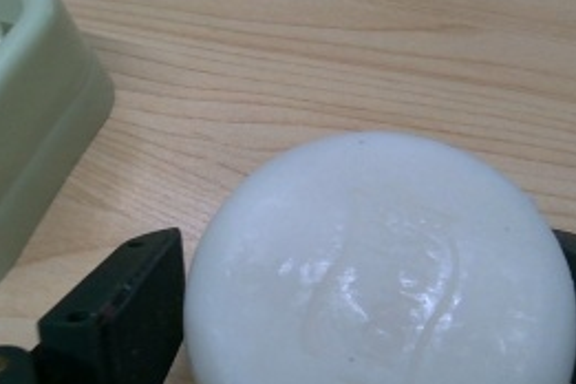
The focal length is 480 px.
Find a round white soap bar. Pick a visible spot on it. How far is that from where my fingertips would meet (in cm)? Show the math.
Where the fingertips would meet: at (354, 277), depth ≈ 11.2 cm
Round white soap bar: at (380, 316), depth ≈ 6.7 cm
Forward = object depth - fingertip depth = 6.7 - 11.2 = -4.5 cm
Right of the fingertips ≈ 0.0 cm
Down from the fingertips ≈ 0.2 cm
Total distance = √(forward² + right² + down²) = √((-4.5)² + 0.0² + 0.2²) = 4.5 cm
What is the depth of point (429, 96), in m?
0.139
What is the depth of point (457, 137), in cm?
13.2
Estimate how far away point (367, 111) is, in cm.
13.7
